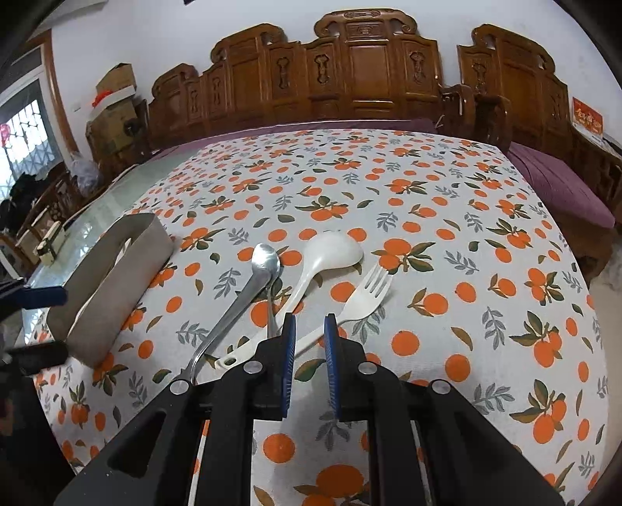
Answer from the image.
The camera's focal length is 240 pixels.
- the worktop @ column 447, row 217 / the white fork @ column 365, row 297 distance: 15.4 centimetres
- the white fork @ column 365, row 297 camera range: 18.6 centimetres
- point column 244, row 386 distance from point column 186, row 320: 16.3 centimetres
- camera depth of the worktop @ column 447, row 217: 24.5 centimetres
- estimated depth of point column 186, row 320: 20.0 centimetres
